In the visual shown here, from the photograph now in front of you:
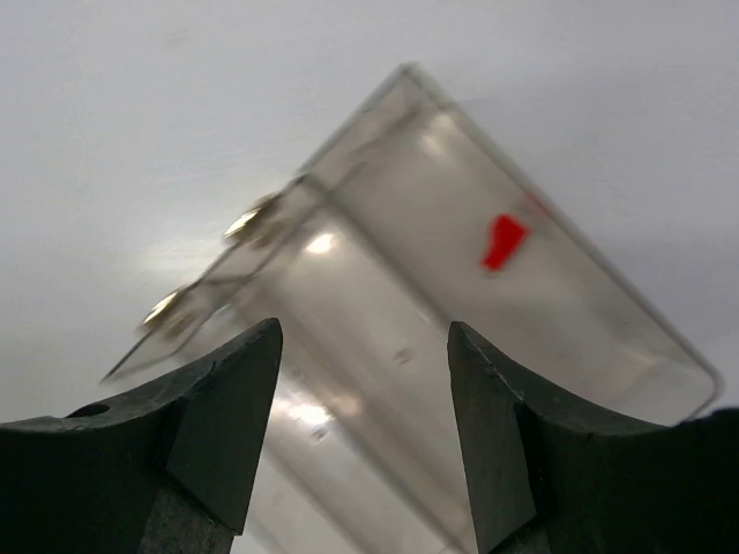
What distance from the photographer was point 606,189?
0.28 m

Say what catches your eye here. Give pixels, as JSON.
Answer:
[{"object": "clear tray", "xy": [346, 161]}]

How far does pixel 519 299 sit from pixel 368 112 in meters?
0.14

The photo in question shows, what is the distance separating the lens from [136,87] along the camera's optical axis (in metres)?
0.30

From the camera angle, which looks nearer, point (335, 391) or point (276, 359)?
point (276, 359)

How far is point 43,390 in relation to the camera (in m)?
0.32

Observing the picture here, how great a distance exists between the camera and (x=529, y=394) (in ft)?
0.28

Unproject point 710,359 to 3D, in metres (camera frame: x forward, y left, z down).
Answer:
(0.275, -0.204, 0.052)

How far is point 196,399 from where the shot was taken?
8.4 cm

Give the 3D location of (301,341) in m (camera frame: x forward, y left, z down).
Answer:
(0.301, 0.051, 0.044)

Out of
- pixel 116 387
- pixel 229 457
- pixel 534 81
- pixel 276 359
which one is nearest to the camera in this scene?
pixel 229 457

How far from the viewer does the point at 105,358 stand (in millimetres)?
316

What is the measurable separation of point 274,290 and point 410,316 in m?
0.09

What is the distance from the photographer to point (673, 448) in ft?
0.13

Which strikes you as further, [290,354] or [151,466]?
[290,354]

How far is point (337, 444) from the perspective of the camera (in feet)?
0.99

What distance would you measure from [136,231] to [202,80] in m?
0.11

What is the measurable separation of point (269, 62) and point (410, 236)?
0.15 m
